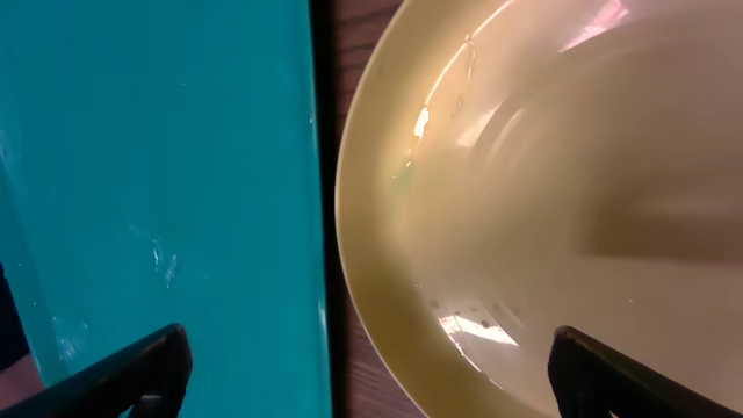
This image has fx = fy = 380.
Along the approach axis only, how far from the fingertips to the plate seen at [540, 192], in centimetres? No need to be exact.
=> 4
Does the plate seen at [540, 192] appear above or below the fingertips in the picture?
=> Above.
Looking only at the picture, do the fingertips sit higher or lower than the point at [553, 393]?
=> Higher.
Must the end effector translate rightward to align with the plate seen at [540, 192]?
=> Yes.
